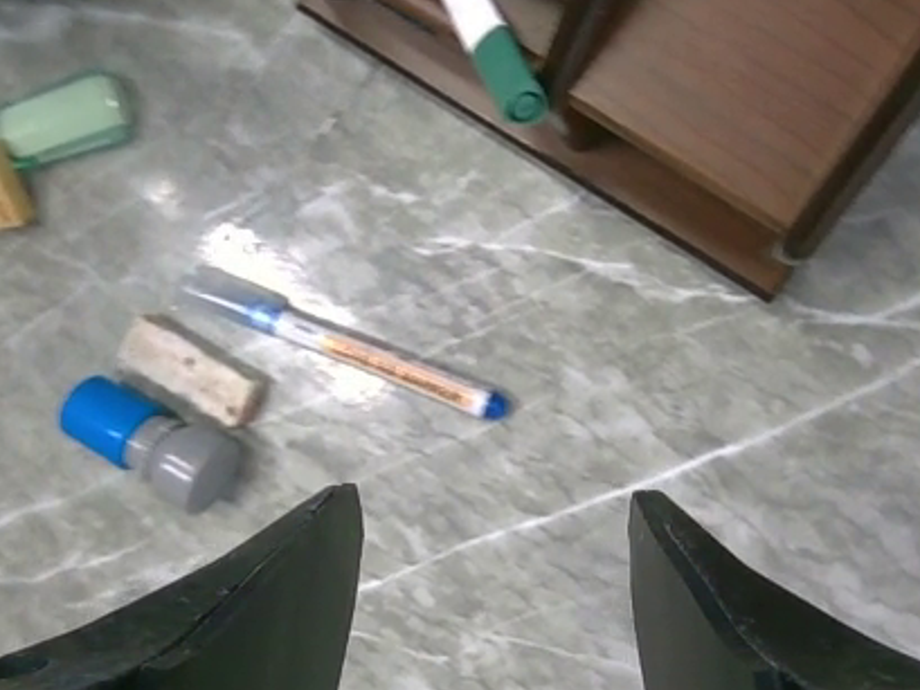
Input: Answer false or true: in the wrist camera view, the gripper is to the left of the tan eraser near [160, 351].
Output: false
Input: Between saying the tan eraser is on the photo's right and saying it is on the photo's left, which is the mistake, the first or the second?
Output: the first
